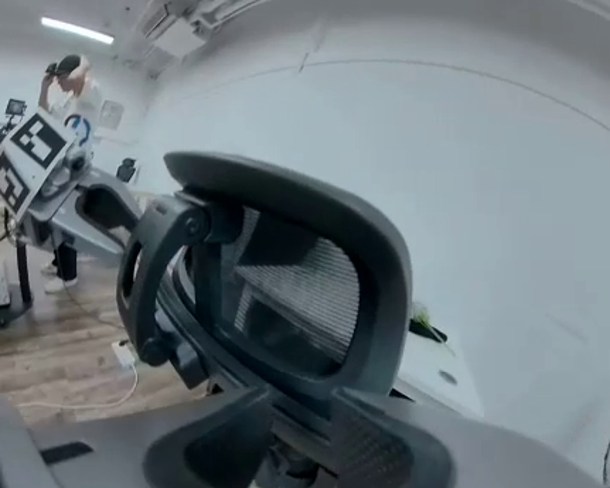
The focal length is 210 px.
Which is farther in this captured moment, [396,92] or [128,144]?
[128,144]

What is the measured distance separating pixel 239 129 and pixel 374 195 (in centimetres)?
140.4

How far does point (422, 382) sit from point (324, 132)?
4.718 feet

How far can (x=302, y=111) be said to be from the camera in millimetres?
1470

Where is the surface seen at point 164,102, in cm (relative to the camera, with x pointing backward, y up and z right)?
(-314.1, 261.1, -244.3)

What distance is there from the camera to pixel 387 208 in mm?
1110

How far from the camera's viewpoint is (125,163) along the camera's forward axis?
3144 mm

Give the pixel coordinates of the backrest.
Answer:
[288,286]

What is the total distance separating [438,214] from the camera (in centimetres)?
97.0

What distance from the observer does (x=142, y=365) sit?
964 millimetres

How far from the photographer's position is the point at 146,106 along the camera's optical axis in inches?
149.89

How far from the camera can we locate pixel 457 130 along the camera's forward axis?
3.079 feet

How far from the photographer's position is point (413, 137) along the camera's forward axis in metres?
1.059

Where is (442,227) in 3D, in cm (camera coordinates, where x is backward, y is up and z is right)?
(-95.4, 10.1, 67.3)

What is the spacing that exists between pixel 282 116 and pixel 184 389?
1.986 m

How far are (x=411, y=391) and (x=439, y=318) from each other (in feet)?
1.930

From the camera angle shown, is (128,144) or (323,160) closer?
(323,160)

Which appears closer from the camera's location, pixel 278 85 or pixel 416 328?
pixel 416 328
